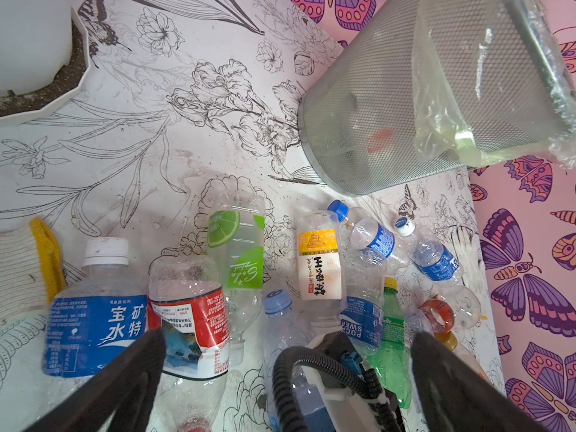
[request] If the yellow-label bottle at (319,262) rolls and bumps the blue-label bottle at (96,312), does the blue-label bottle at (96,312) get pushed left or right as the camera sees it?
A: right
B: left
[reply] B
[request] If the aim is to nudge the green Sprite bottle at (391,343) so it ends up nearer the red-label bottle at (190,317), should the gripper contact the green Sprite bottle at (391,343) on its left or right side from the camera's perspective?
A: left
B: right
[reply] B
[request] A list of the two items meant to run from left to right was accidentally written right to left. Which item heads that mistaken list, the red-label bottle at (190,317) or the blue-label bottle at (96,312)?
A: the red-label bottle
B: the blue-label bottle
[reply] A
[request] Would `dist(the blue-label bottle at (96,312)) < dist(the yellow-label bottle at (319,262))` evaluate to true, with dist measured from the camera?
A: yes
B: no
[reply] A
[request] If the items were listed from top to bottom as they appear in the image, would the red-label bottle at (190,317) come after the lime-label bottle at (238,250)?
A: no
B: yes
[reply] B
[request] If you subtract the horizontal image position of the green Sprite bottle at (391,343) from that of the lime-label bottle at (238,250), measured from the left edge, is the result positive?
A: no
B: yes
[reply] A
